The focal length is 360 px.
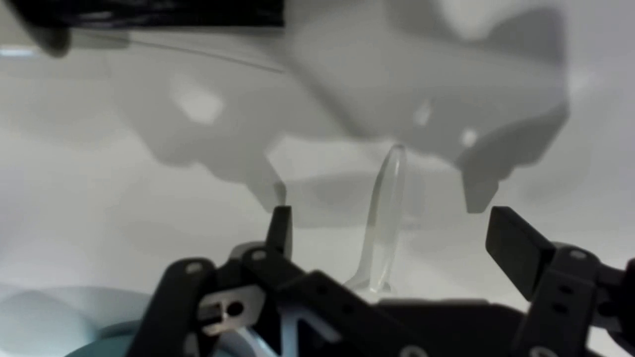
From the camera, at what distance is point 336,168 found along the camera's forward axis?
0.157 m

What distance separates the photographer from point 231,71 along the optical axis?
0.129 metres

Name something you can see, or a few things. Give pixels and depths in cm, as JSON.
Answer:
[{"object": "white spoon", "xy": [387, 218], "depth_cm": 17.7}, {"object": "table", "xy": [322, 245], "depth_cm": 19.1}]

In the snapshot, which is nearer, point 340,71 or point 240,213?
point 340,71

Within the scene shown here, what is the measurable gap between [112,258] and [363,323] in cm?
16.9

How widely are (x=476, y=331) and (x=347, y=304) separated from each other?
0.031 meters

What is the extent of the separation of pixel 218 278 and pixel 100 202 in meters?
0.095

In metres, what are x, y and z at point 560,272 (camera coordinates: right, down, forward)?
(0.066, 0.025, 0.099)

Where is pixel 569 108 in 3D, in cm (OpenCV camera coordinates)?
(9.4, -2.7, 13.8)

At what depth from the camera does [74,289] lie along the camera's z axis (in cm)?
21.5

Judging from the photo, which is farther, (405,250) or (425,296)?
(425,296)

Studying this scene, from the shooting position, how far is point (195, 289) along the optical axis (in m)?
0.099

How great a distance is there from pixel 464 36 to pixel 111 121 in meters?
0.133

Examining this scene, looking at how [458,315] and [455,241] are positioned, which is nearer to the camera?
[458,315]

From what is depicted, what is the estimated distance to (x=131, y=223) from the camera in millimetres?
180

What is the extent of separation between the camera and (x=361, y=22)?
0.118 metres

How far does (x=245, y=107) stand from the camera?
0.138 metres

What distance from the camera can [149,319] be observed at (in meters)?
0.088
